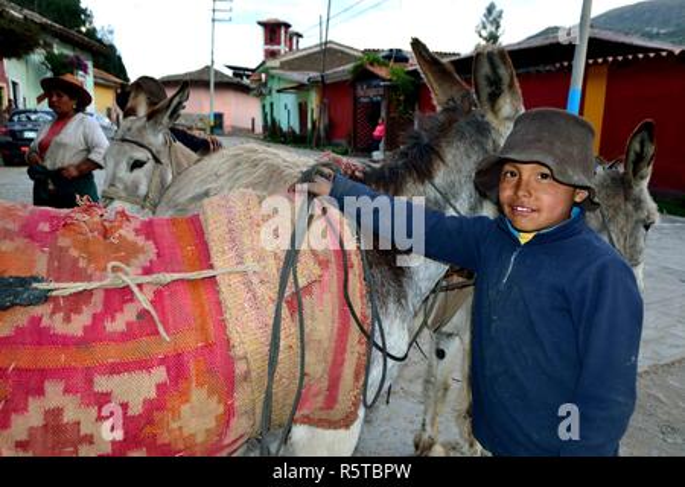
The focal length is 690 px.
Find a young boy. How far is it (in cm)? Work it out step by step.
Location: (541, 294)
Edge pixels: (516, 120), (574, 452)
Size in the image = √((574 − 516)² + (452 − 120)²) = 337 px
Actual size ≈ 79.0 cm
Distance = focal length × actual size ÷ size in the image = 690 × 79.0 ÷ 337 = 161.8 cm
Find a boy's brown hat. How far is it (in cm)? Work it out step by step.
Location: (545, 149)
Edge pixels: (478, 163), (591, 146)
Size in the image = √((591 − 478)² + (163 − 146)²) = 114 px
Actual size ≈ 26.3 cm
Distance = focal length × actual size ÷ size in the image = 690 × 26.3 ÷ 114 = 159.2 cm
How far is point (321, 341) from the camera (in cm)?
156.6
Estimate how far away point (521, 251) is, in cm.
167.5
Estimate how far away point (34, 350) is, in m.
1.365
